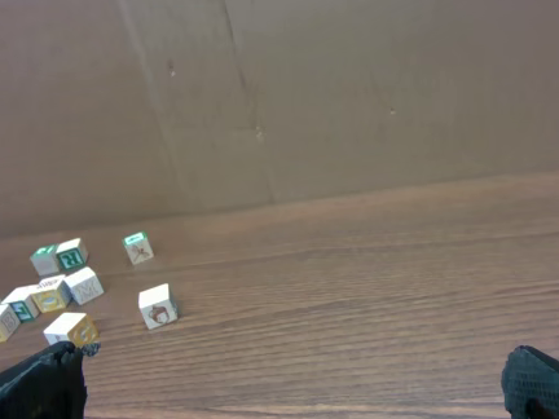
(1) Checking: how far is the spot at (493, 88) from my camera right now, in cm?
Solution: 52.3 centimeters.
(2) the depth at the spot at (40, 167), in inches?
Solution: It's about 28.6 inches away.
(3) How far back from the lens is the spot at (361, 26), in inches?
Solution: It's roughly 20.6 inches from the lens.
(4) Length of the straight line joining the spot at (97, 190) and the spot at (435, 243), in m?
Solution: I'd say 0.549 meters.
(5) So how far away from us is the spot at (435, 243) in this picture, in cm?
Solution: About 45.1 centimeters from the camera.
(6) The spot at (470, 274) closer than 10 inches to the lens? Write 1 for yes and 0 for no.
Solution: 0
